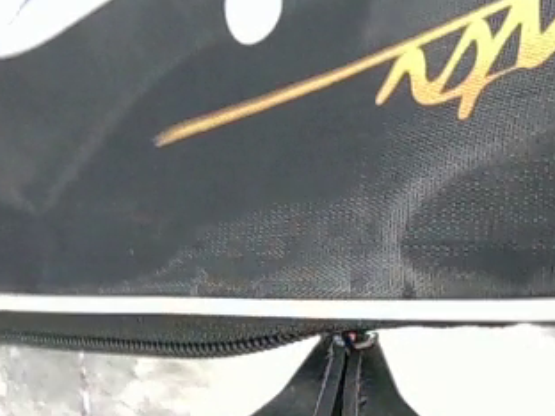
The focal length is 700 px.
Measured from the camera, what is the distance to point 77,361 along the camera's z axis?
294mm

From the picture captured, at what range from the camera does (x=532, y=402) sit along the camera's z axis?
187mm

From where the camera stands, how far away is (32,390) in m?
0.313

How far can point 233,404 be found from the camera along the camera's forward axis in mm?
250

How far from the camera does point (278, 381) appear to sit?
0.238 meters

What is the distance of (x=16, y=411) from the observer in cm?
32.1

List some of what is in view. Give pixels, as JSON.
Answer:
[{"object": "zip", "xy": [59, 342]}]

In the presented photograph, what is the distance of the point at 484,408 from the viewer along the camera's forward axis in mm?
196

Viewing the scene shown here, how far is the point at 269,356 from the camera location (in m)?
0.239
